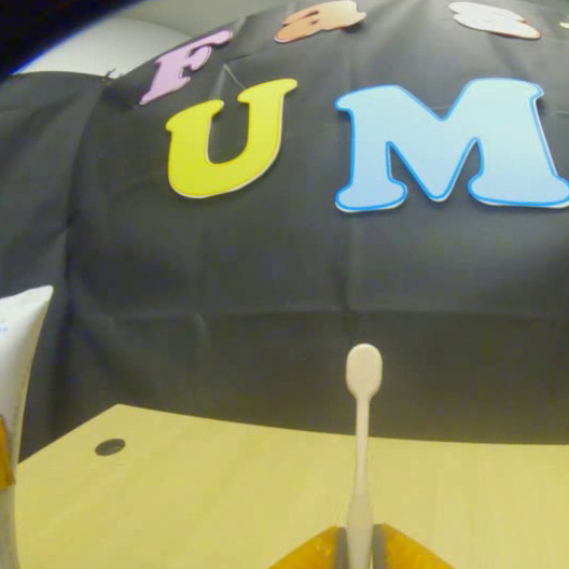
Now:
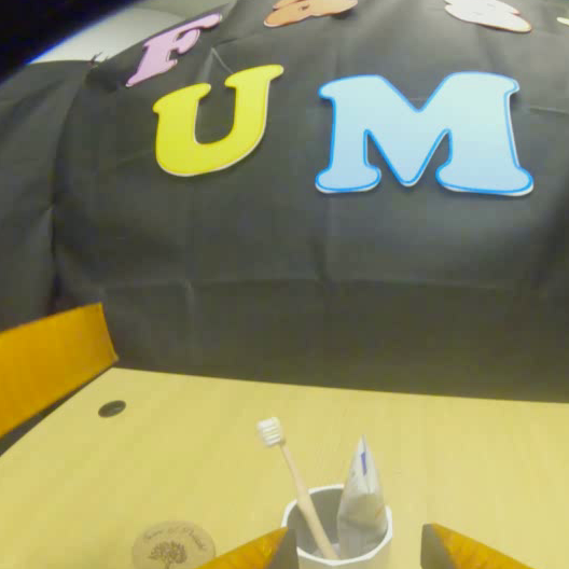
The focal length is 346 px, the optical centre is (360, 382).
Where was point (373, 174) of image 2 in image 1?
[398, 189]
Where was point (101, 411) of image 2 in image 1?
[98, 449]
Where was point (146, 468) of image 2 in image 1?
[135, 517]
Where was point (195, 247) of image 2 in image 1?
[208, 274]
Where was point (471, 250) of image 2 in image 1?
[511, 272]
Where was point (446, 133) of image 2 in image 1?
[475, 141]
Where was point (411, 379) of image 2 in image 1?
[447, 422]
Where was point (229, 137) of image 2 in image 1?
[242, 155]
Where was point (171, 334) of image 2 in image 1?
[184, 369]
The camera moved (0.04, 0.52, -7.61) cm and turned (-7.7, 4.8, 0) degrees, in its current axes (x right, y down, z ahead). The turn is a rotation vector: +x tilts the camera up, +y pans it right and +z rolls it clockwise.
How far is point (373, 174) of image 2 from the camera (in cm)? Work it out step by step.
Match in image 1: (398, 189)
Lens distortion: too large to triangulate
Depth ≈ 48.4 cm
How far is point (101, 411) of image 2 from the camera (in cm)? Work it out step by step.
Match in image 1: (98, 449)
Lens distortion: too large to triangulate
Depth ≈ 47.9 cm
